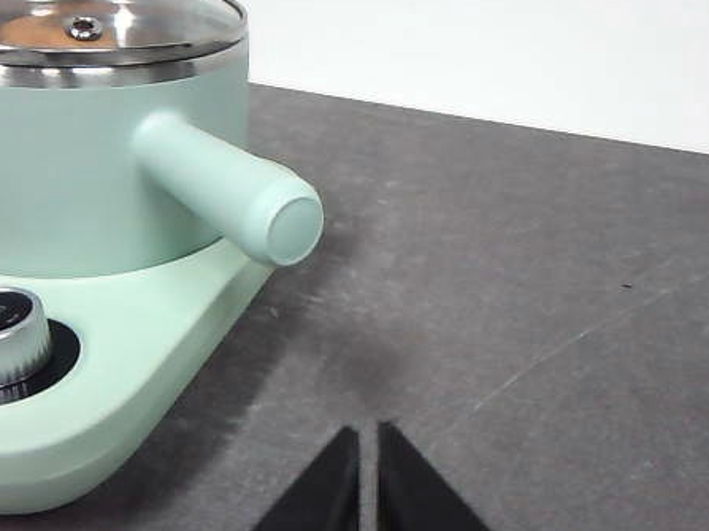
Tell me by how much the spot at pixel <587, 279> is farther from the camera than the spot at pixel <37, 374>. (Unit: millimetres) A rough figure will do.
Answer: 207 millimetres.
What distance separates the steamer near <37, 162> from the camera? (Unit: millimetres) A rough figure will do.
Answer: 269 millimetres.
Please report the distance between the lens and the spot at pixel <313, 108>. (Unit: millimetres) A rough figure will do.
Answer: 693 millimetres.
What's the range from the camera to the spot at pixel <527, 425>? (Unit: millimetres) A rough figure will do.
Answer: 325 millimetres.
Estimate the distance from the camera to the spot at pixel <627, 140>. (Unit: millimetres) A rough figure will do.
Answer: 689 millimetres.
